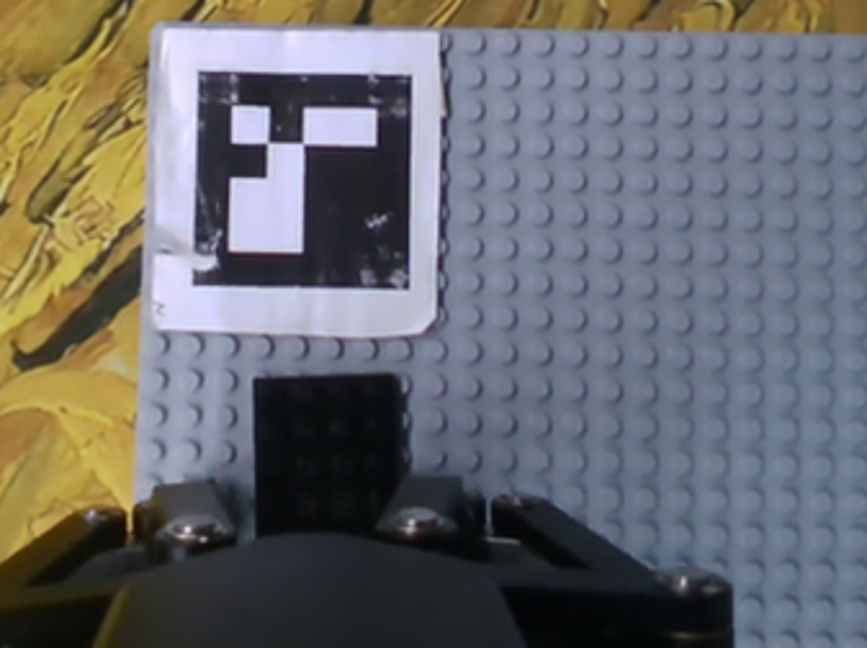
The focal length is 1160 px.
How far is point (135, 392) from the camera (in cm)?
26.7
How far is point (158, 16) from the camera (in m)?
0.274
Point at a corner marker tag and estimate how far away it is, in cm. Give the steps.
Location: (294, 111)
Edges: (292, 332), (297, 29)
Apparent size = sqrt((297 - 292)^2 + (332 - 29)^2) = 303 px
Real size ≈ 7.0 cm
Depth = focal length * real size / apparent size = 1160 * 7.0 / 303 = 26.8 cm
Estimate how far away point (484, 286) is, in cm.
26.8
